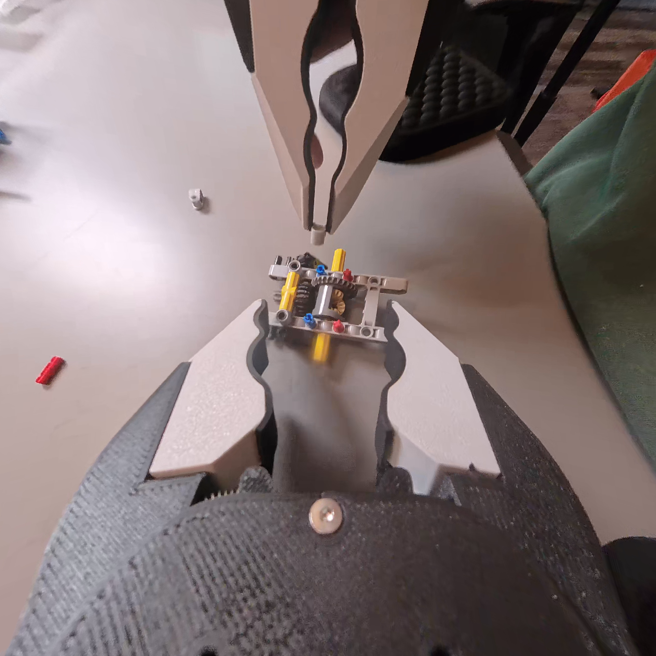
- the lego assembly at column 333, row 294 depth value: 6.5 in
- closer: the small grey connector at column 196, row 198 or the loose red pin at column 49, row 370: the loose red pin
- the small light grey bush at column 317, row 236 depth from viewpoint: 5.9 in
